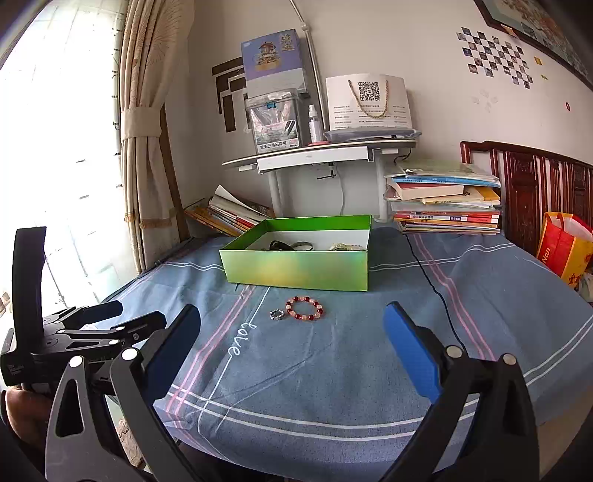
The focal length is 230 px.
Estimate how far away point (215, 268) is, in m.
0.515
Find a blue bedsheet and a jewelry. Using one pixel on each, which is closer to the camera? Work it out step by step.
Blue bedsheet: pixel (320, 400), depth ≈ 18.7 cm
Jewelry: pixel (315, 303), depth ≈ 34.2 cm
Compare the depths: 18.7 < 34.2
Answer: blue bedsheet
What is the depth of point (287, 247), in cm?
53.1
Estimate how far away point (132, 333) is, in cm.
12.6
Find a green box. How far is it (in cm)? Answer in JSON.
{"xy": [248, 260], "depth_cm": 40.8}
